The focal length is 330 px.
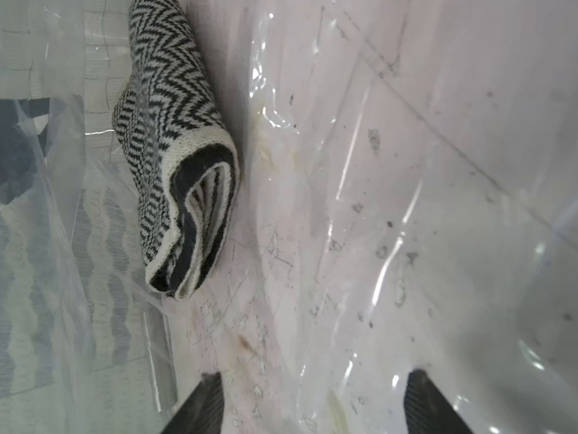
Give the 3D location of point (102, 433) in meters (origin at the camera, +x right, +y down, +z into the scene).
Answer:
(-0.337, 0.365, 0.649)

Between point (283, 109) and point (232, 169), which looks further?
point (232, 169)

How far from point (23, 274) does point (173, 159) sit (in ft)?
1.786

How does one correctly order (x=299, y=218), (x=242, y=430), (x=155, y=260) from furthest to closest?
(x=242, y=430) → (x=155, y=260) → (x=299, y=218)

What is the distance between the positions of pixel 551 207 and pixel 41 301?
72.0 centimetres

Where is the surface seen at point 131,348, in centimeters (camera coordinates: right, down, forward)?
(-29.6, 23.0, 66.6)

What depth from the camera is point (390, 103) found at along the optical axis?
117 mm

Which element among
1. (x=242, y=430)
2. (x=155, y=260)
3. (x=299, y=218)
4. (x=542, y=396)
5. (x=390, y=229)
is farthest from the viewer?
(x=242, y=430)

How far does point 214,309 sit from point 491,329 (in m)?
0.271

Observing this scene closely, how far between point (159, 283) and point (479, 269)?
0.229 m

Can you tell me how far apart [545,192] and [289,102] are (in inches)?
5.10

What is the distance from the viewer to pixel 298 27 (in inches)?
6.44

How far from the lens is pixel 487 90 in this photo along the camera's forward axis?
0.284 feet

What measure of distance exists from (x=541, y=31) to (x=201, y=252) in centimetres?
21.3

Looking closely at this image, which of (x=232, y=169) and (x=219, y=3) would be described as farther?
(x=219, y=3)

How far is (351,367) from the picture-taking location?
0.492ft

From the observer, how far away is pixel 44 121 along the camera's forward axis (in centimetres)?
34.9

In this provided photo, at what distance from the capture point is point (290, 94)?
176 millimetres

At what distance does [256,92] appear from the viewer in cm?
21.2

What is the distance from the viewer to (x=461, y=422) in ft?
0.238

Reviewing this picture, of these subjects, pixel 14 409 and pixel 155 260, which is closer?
pixel 155 260

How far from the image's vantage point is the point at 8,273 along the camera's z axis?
1.886 feet

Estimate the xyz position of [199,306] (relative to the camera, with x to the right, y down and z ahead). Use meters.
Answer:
(-0.096, 0.090, 0.376)
